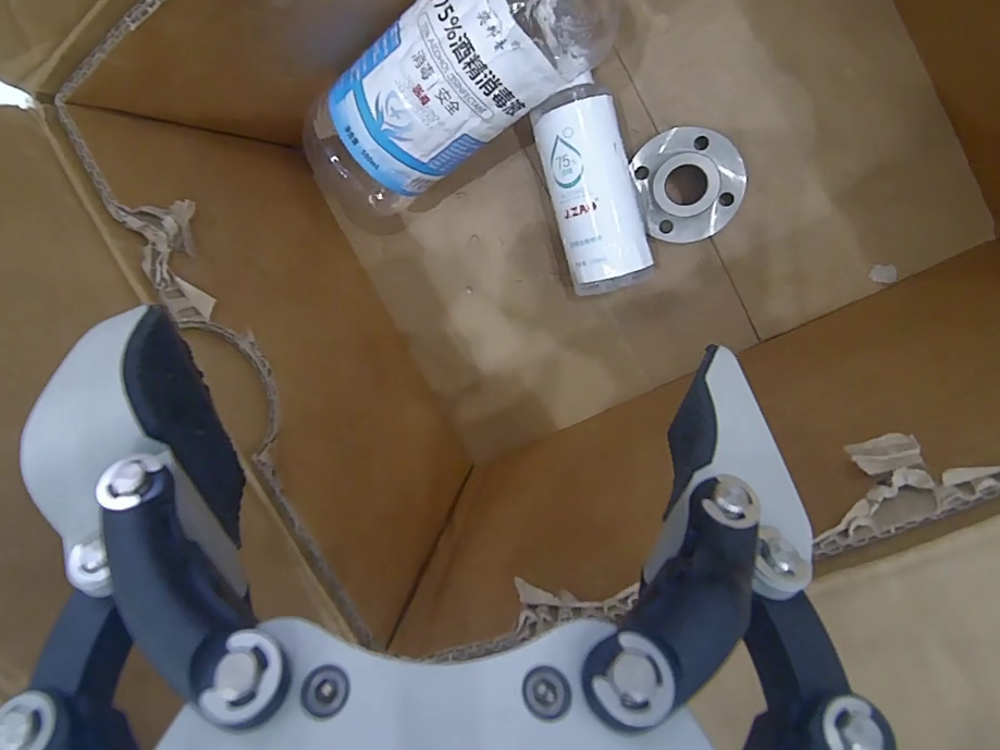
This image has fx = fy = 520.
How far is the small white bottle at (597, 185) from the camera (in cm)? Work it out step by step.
Actual size ≈ 3.9 cm
Edges: (550, 198), (631, 177)
Size in the image = sqrt((631 - 550)^2 + (198 - 177)^2) = 84 px
Depth = focal length * actual size / size in the image = 520 * 3.9 / 84 = 24.1 cm
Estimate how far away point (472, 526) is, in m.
0.257
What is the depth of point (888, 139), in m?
0.232
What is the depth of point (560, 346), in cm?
29.6
